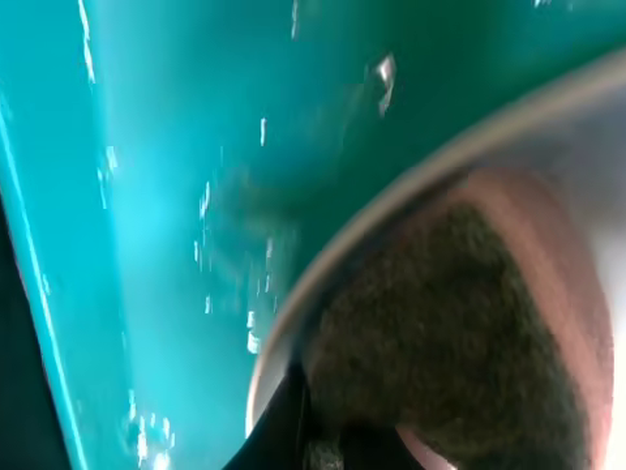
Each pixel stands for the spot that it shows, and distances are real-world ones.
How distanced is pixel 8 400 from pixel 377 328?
11.2 centimetres

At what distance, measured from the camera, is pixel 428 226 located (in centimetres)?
7.2

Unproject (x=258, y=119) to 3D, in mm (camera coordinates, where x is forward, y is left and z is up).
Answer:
(75, 10, 20)

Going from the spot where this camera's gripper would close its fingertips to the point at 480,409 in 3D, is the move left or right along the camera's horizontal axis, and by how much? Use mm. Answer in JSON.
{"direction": "right", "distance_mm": 28}

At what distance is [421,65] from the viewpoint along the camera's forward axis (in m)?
0.065

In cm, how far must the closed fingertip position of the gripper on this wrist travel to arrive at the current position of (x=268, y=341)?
1.5

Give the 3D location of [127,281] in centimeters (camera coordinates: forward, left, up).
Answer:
(10.2, 4.4, -1.1)

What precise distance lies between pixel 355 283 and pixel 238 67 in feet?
0.141

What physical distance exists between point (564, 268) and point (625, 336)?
0.066 ft

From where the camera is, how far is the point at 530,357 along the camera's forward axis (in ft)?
0.233

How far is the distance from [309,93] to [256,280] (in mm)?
40

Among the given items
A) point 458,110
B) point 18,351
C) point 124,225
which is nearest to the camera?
point 458,110

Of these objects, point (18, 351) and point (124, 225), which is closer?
point (124, 225)

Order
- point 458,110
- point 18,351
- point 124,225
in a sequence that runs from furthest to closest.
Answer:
point 18,351 → point 124,225 → point 458,110

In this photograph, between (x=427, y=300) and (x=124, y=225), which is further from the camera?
(x=124, y=225)

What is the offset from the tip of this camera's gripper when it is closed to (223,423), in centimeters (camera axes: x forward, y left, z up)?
(2.3, 2.6, -1.8)

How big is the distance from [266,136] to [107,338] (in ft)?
0.248

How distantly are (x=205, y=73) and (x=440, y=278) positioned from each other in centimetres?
5.4

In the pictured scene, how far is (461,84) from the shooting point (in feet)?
0.214

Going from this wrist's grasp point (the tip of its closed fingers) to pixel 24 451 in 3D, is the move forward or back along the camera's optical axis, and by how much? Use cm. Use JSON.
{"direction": "forward", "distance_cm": 3.2}

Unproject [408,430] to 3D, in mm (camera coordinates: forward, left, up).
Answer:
(76, -18, -36)

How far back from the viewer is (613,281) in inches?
2.81

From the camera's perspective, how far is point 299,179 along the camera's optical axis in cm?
7.9

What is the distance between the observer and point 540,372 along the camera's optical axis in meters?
0.071

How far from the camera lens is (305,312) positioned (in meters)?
0.088

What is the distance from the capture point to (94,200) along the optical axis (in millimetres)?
93

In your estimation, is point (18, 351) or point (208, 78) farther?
point (18, 351)
